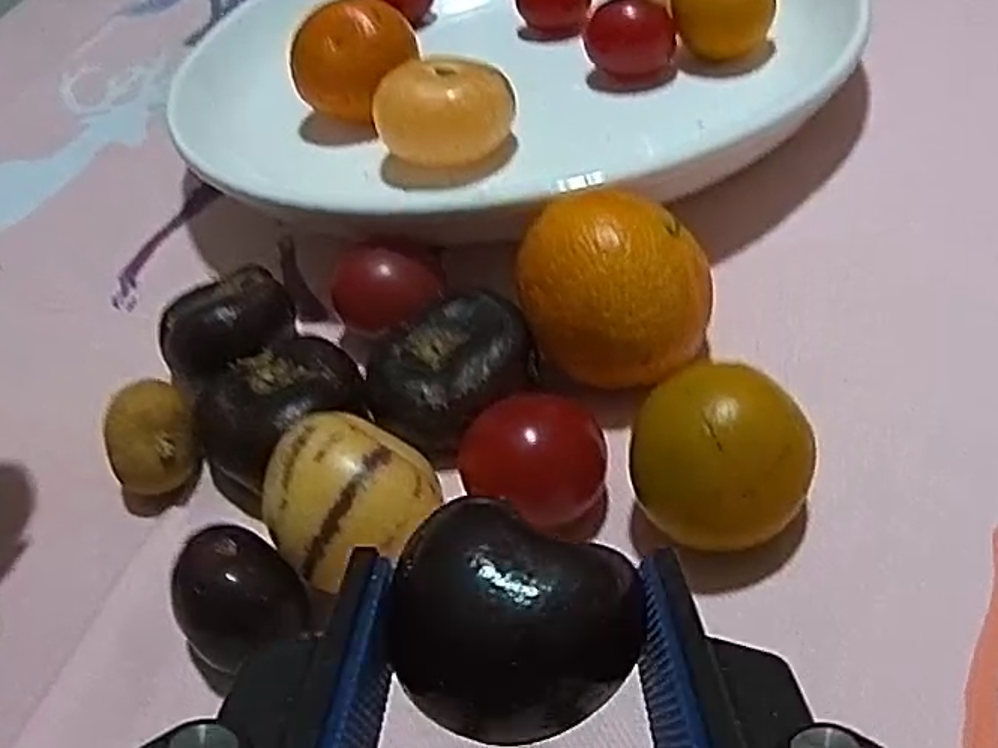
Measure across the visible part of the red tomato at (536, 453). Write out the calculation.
Actual size ~ 3.0 cm
Opposite edges: (473, 422), (603, 487)
Size in pixels = sqrt((603 - 473)**2 + (487 - 422)**2) = 145 px
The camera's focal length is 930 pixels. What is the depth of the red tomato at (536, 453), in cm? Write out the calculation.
Distance = focal length * actual size / size in pixels = 930 * 3.0 / 145 = 19.2 cm
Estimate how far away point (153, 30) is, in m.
0.48
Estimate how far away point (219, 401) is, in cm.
21.9
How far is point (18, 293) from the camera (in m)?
0.31
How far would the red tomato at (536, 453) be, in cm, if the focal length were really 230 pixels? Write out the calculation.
Distance = focal length * actual size / size in pixels = 230 * 3.0 / 145 = 4.8 cm
